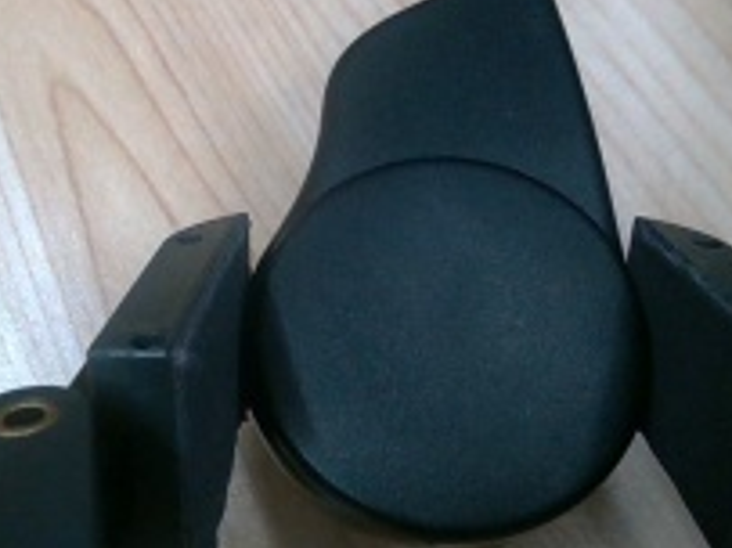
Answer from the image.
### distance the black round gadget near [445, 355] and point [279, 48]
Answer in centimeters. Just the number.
7.6

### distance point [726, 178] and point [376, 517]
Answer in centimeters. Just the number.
9.0

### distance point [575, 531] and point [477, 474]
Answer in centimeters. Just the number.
3.7

